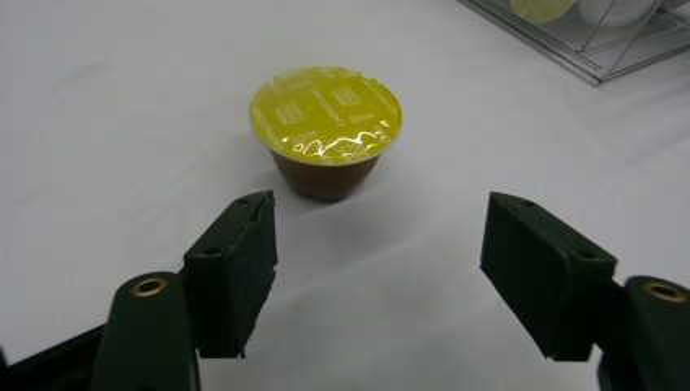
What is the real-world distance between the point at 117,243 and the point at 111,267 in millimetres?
11

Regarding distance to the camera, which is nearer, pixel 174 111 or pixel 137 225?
pixel 137 225

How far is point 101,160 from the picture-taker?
0.159 metres

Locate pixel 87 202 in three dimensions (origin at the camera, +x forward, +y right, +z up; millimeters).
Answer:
(144, -106, -3)

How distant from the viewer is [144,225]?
0.144 metres

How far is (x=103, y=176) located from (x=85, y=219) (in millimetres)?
22

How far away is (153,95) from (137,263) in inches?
4.53

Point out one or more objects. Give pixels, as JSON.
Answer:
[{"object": "coffee capsule", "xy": [326, 136]}]

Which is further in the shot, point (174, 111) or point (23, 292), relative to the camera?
point (174, 111)

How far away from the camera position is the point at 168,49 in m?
0.251

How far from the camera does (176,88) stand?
0.718ft

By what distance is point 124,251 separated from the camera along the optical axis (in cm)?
13.6

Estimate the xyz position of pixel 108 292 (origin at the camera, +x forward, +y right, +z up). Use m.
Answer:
(0.126, -0.085, -0.035)

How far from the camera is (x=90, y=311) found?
4.72 inches

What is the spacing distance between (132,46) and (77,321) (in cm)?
19.4

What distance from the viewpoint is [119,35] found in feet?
0.792

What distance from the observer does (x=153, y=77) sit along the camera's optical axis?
220 mm
